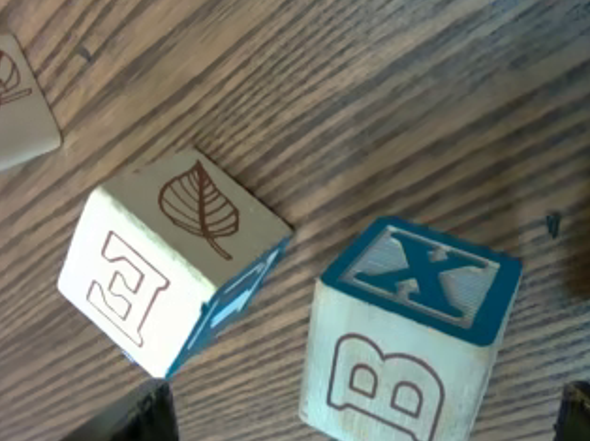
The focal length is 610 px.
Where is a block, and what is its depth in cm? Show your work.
Location: (416, 289)
Edges: (311, 315), (487, 375)
Span in the image = sqrt((487 - 311)^2 + (375 - 315)^2) = 186 px
Actual span: about 2.9 cm
Depth = focal length * actual span / span in the image = 610 * 2.9 / 186 = 9.5 cm
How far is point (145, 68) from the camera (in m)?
0.136
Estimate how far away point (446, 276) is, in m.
0.104
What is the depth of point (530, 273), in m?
0.115
